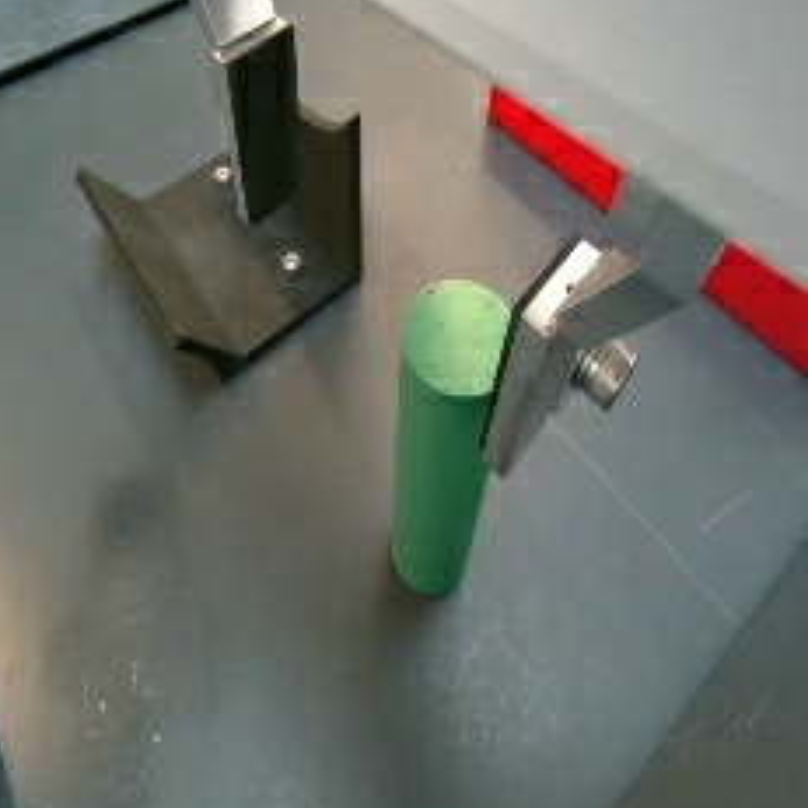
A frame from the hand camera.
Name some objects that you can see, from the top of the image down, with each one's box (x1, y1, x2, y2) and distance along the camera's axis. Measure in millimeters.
1. black metal bracket: [77, 108, 364, 367]; 295 mm
2. green cylinder: [392, 280, 511, 595]; 150 mm

